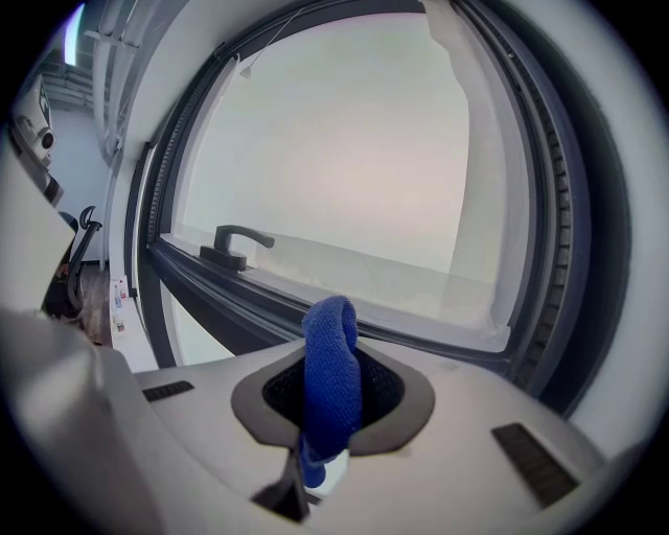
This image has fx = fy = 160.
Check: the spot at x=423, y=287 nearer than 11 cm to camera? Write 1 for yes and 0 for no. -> 0
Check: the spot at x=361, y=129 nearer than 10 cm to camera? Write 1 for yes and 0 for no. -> 0
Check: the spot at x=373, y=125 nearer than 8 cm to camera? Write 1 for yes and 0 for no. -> 0
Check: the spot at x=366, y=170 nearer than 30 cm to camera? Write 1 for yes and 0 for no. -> 1
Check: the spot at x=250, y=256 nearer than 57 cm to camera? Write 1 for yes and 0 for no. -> 1
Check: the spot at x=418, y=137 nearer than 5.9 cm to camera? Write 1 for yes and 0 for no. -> 0
